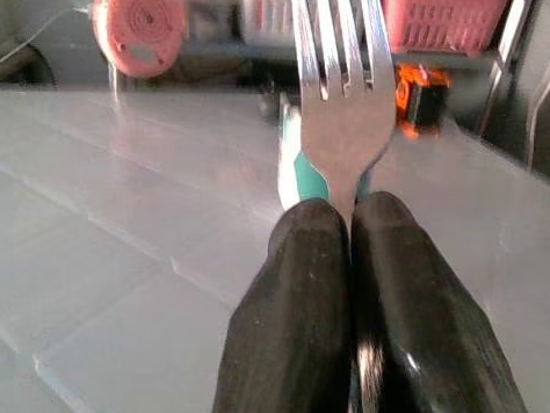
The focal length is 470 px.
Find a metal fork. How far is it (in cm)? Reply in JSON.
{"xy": [348, 113], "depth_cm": 11.3}
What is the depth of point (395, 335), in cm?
6.0
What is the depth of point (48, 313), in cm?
28.3
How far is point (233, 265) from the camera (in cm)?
34.7
